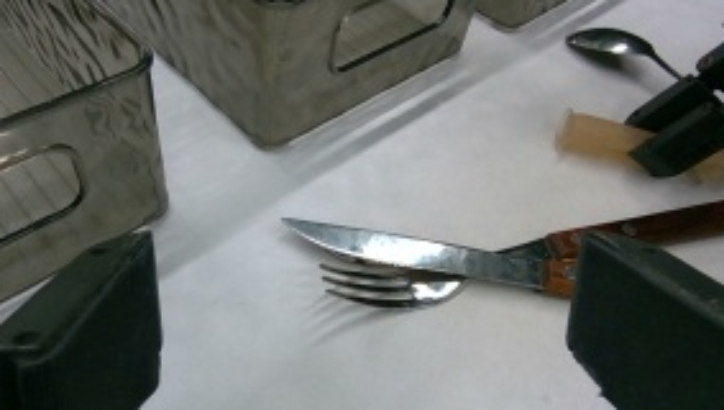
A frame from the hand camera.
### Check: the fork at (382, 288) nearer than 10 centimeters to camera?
No

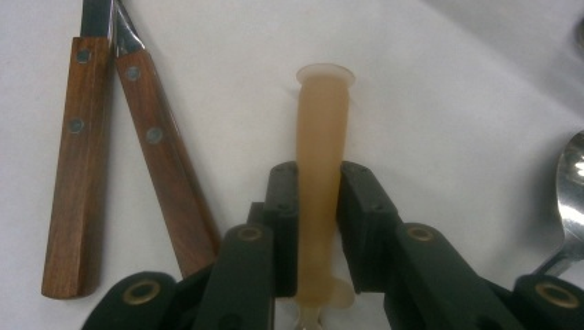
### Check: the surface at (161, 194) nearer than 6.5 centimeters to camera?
No

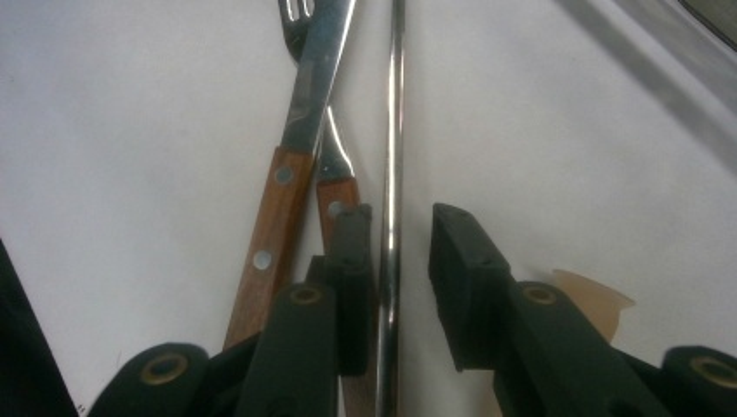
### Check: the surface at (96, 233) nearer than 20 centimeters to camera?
Yes

